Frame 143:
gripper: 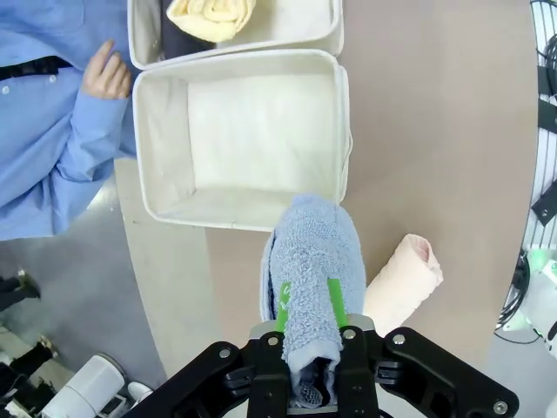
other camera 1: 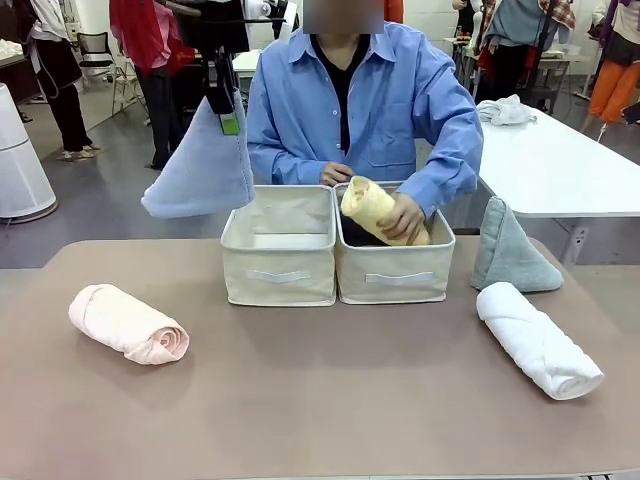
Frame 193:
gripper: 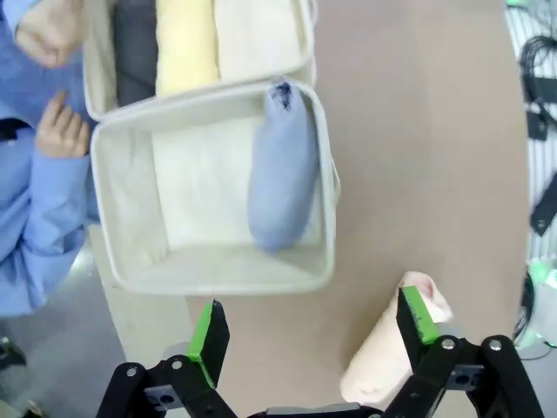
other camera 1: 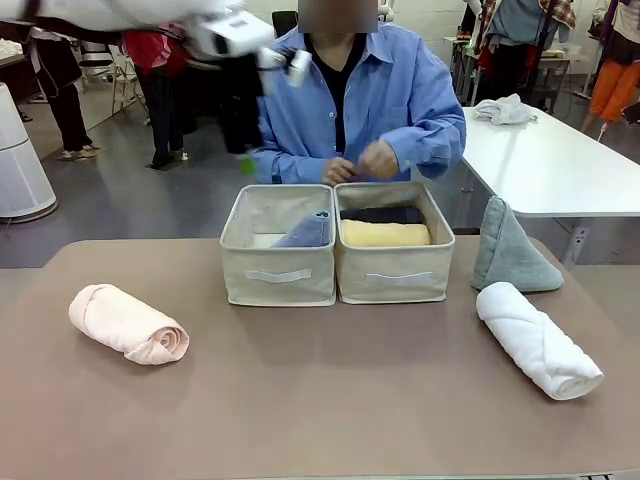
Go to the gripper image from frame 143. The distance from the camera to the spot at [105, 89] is 41.0 cm.
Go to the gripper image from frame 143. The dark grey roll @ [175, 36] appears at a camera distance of 40.7 cm.
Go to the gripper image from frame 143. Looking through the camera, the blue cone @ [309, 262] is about 15.4 cm away.
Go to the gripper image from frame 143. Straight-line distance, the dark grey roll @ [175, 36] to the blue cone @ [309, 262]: 42.1 cm.
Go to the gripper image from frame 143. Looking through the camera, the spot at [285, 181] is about 51.7 cm away.
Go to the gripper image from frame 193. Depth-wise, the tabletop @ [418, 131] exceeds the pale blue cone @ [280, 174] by 10.0 cm.
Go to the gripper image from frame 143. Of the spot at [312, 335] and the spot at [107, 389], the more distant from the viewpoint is the spot at [107, 389].
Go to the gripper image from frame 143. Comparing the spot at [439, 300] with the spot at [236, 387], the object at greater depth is the spot at [439, 300].
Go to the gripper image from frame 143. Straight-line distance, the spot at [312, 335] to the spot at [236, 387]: 3.3 cm.
